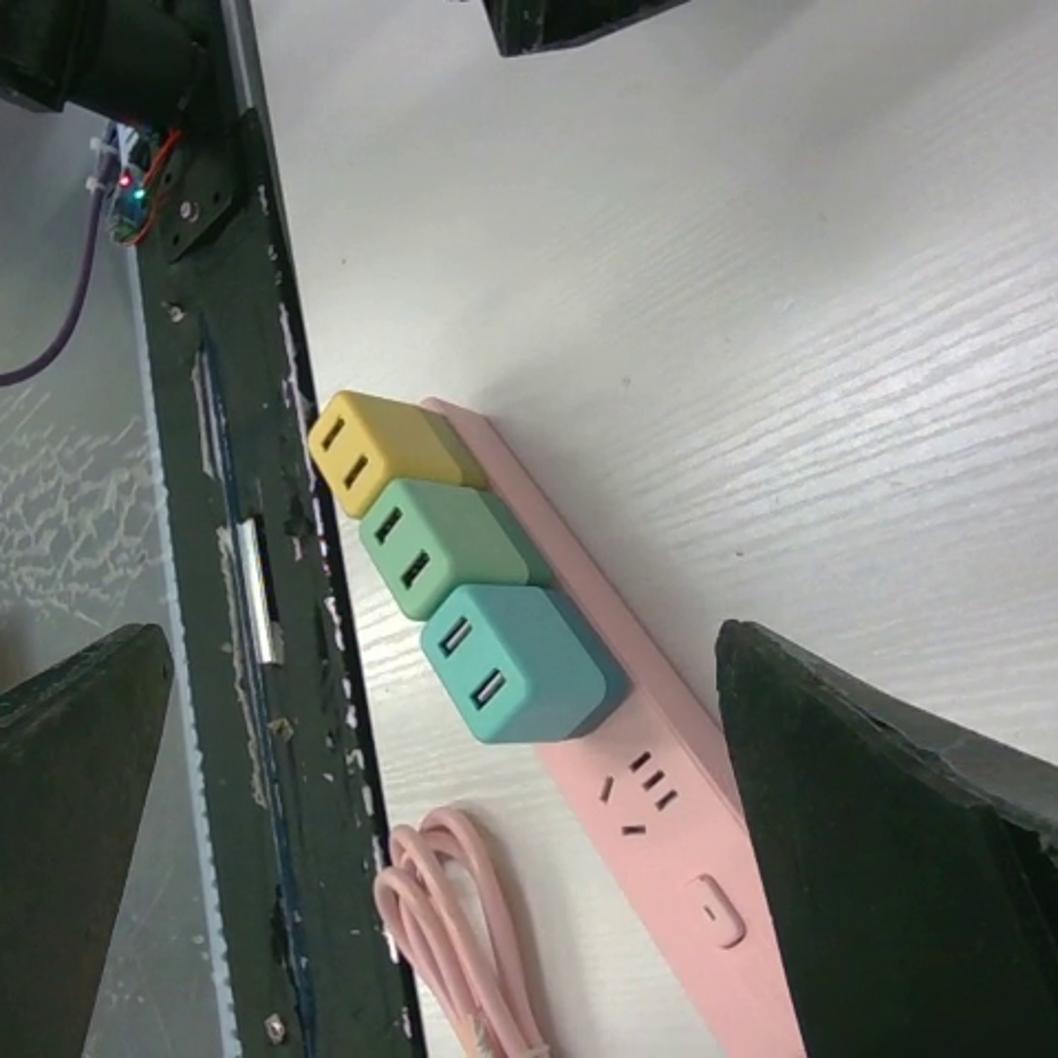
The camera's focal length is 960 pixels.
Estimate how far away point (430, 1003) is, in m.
0.35
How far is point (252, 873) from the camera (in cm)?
42.5
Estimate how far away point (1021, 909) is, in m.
0.07
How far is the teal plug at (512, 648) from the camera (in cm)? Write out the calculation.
Actual size ~ 5.0 cm
Edge pixels: (470, 585), (571, 737)
Size in pixels = sqrt((571 - 470)**2 + (737 - 585)**2) = 182 px
Depth = focal length * actual size / size in pixels = 960 * 5.0 / 182 = 26.4 cm
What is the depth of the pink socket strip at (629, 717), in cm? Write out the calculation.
Actual size ~ 4.7 cm
Edge pixels: (549, 768), (683, 684)
Size in pixels = sqrt((683 - 549)**2 + (768 - 684)**2) = 158 px
Depth = focal length * actual size / size in pixels = 960 * 4.7 / 158 = 28.6 cm
